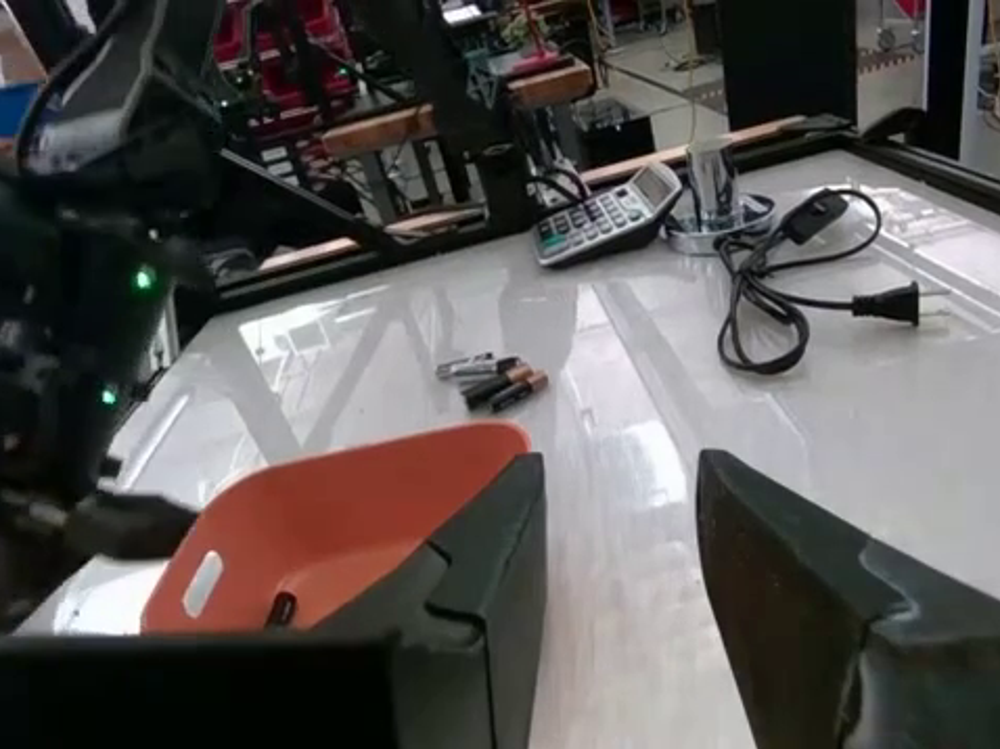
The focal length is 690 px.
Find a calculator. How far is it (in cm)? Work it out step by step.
Position in the image: (603, 227)
Endpoints: (538, 260), (682, 188)
Size in the image = sqrt((682 - 538)**2 + (260 - 188)**2) = 161 px
Actual size ~ 14.0 cm
Depth = focal length * actual size / size in the image = 690 * 14.0 / 161 = 60.0 cm
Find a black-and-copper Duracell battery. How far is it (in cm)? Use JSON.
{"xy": [488, 388], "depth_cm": 43.8}
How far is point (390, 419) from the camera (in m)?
0.454
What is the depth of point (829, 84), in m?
2.880
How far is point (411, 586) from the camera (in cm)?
6.5
